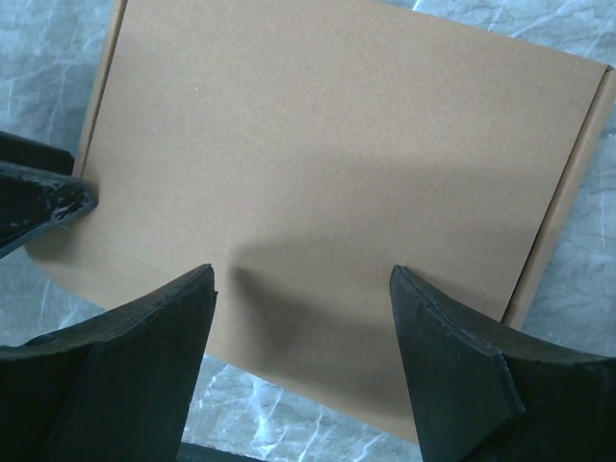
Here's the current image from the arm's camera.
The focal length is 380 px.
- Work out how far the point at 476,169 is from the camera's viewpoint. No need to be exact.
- I'd say 14 cm.
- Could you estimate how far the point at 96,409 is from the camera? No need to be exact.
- 7 cm.
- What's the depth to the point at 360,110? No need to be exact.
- Maybe 15 cm.
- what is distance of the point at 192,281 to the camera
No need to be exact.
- Looks like 13 cm.
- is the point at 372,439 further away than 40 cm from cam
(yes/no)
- No.
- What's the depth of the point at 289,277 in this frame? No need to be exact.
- 16 cm from the camera.
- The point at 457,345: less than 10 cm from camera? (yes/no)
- Yes.
